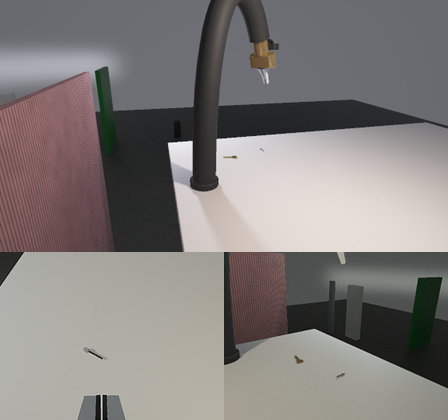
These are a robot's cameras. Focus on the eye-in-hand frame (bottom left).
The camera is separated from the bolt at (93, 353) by 40 cm.
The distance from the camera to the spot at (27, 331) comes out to 39 cm.
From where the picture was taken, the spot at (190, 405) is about 41 cm away.
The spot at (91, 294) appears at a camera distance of 40 cm.
